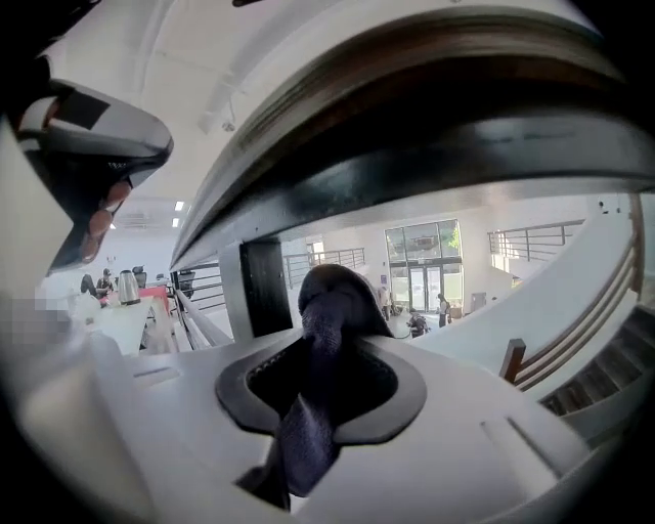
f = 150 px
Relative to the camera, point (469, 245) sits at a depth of 4103 mm.
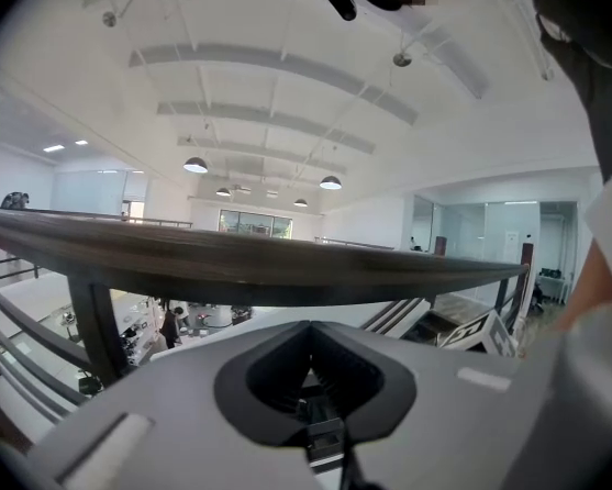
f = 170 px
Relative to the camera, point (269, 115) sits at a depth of 2458 mm.
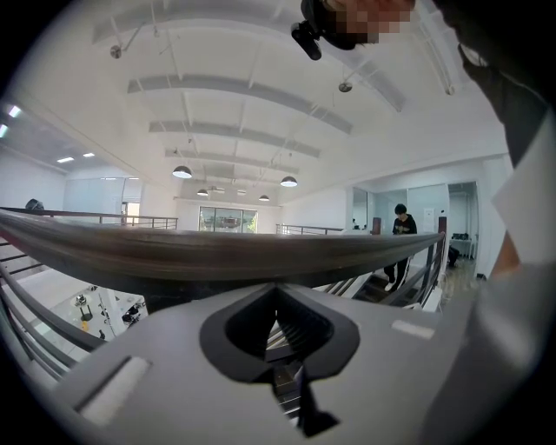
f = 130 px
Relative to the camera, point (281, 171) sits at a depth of 4451 mm.
